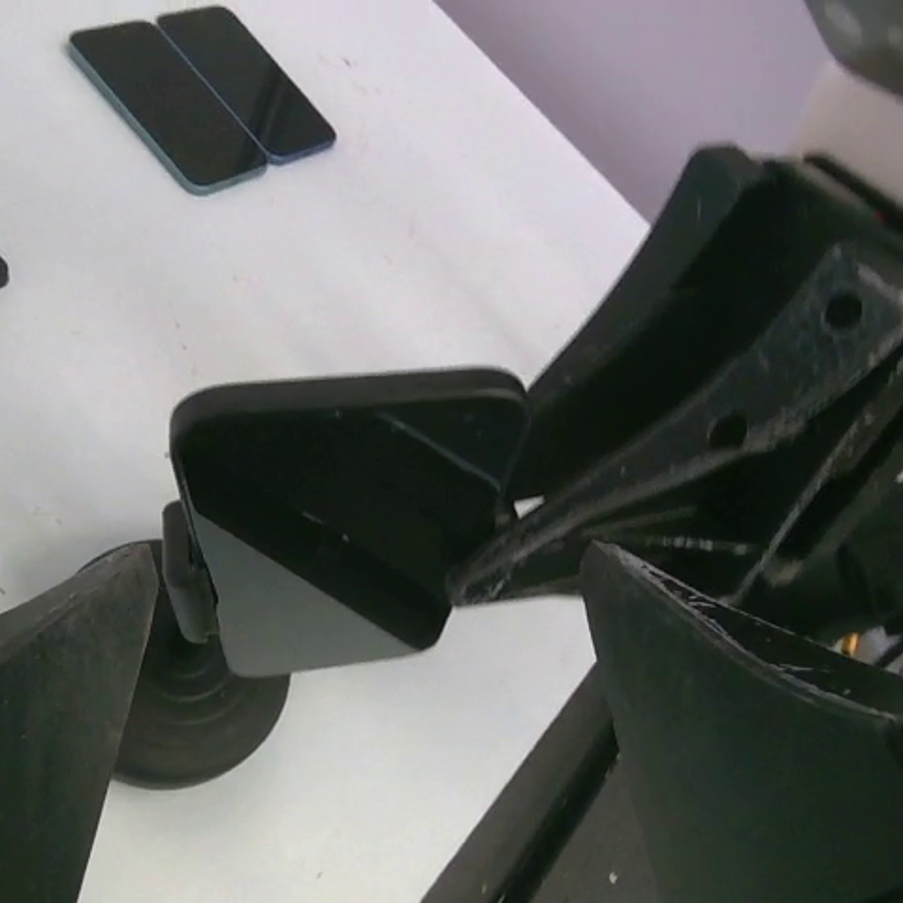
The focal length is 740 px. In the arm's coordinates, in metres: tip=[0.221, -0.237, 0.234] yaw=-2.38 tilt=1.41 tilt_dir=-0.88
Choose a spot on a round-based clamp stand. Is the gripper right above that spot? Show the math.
Round-based clamp stand: pixel (200, 719)
Where the gripper would land: (288, 620)
Offset right in the image ≈ 0.006 m (as if seen from straight overhead; perspective puts the point's pixel left of the landing spot)
Offset up in the image ≈ 0.001 m
Image right, in the arm's axes = (cos(yaw), sin(yaw)) = (cos(-2.38), sin(-2.38)) = (-0.724, -0.690)
Image up, in the arm's axes = (-sin(yaw), cos(yaw)) = (0.690, -0.724)
Move = offset right * image right + offset up * image up = 0.006 * (-0.724, -0.690) + 0.001 * (0.690, -0.724) = (-0.004, -0.005) m
Goal = tip + move = (0.221, -0.237) + (-0.004, -0.005) = (0.217, -0.242) m
Length of the move = sqrt((-0.004)^2 + (-0.005)^2) = 0.006 m
Lined up (within 0.02 m)? 0.006 < 0.02, so yes
